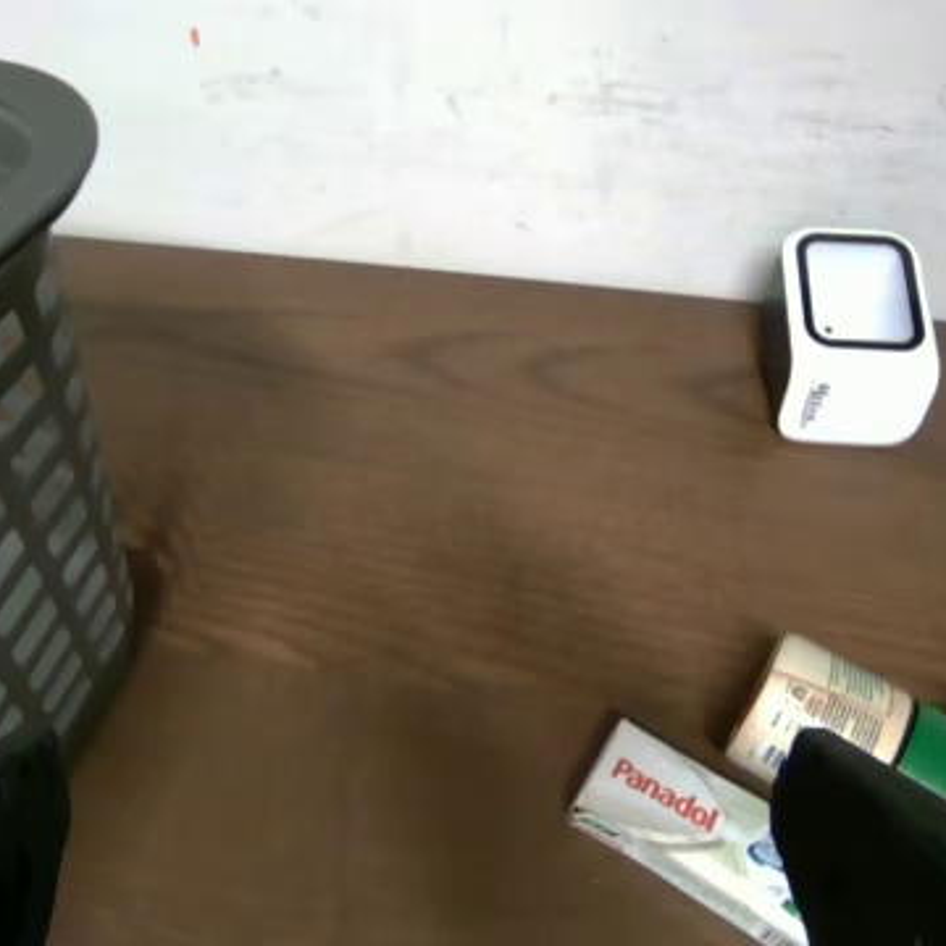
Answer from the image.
Which way is the white toothpaste box seen at (658,805) from the hand, and how far along each of the hand's axes (m)?
Answer:
Move the gripper 0.106 m right, 0.221 m down and 0.199 m forward.
gripper pushed 0.1 m where it points... still short of the green ribbed lid? Return a boolean.
Answer:
True
Is the green ribbed lid further left than the gripper is? Return a boolean.
Answer:
False
